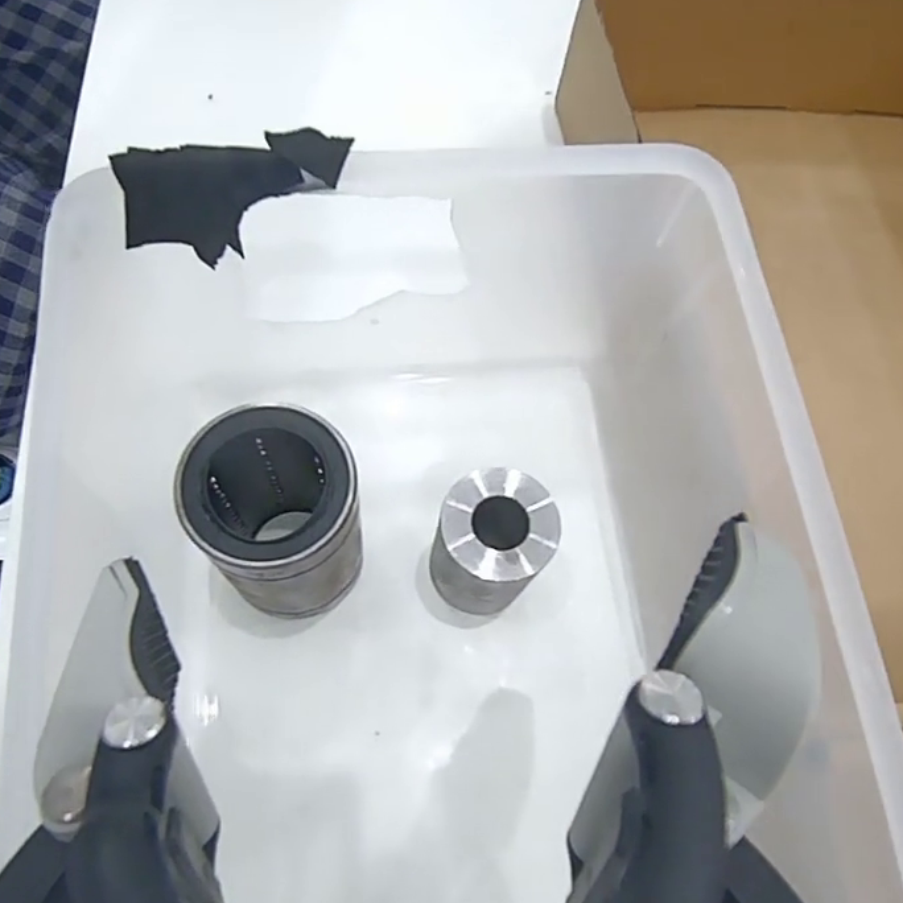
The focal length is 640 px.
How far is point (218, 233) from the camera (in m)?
0.191
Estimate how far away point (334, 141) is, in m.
0.174
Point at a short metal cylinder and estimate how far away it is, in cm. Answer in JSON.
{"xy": [268, 483], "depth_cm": 21.3}
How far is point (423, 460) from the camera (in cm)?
25.7
